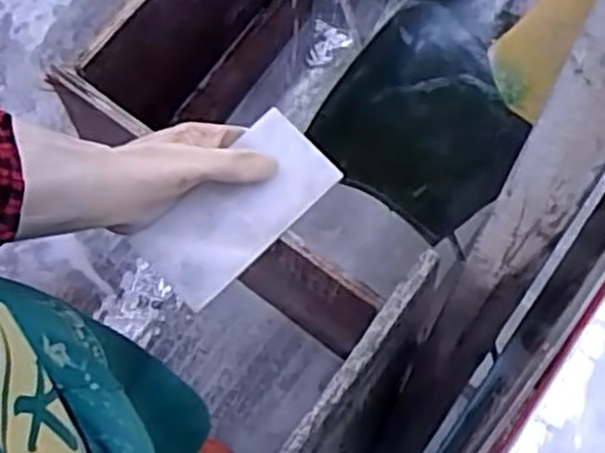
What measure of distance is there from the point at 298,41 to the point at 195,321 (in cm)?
58.3

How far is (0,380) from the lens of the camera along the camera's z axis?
1.099 ft

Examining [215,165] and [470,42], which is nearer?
[215,165]

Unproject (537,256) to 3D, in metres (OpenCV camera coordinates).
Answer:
(0.224, 0.028, 0.737)

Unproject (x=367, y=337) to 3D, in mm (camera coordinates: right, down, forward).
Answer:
(63, 109, 752)

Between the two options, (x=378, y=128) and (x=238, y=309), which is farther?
(x=238, y=309)

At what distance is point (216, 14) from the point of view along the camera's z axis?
1310 millimetres

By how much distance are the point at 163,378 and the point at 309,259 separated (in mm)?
287

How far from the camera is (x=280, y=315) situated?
1346mm

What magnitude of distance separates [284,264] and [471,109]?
0.38m

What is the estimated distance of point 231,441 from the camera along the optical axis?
4.169ft

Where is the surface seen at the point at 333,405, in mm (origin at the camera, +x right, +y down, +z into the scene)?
(30, 172, 737)

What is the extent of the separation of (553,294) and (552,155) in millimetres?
279

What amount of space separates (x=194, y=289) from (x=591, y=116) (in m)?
0.33

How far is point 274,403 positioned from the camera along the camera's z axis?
4.280 ft

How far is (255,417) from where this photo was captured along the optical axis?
1293 mm

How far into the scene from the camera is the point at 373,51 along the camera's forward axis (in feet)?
2.60

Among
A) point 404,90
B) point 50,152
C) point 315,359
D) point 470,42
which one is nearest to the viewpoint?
point 50,152

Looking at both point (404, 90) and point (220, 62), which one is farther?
point (220, 62)

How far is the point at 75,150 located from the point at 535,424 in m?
0.38

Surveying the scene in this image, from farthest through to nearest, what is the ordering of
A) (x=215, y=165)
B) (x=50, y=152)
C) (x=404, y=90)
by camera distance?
(x=404, y=90) → (x=215, y=165) → (x=50, y=152)

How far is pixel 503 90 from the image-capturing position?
71.7cm

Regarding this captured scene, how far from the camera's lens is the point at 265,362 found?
132.8 cm
